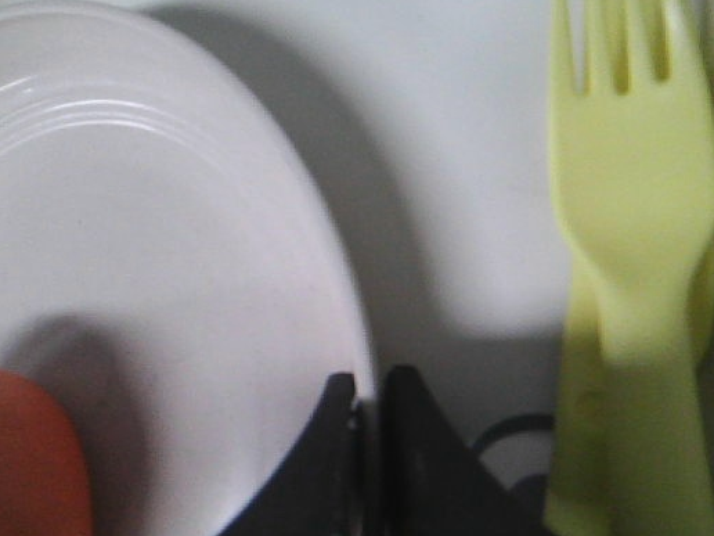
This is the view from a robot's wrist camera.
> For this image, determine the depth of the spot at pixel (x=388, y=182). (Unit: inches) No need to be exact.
The spot at pixel (x=388, y=182) sits about 5 in away.
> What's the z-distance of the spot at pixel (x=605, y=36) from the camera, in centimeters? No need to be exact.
I'd estimate 11 cm.
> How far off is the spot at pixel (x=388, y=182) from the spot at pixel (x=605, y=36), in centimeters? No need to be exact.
Roughly 5 cm in a straight line.
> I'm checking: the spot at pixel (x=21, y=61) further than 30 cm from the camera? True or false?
False.
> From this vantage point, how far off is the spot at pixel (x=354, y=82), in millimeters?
Around 146 mm.
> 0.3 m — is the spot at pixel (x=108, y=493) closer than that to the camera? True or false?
True.
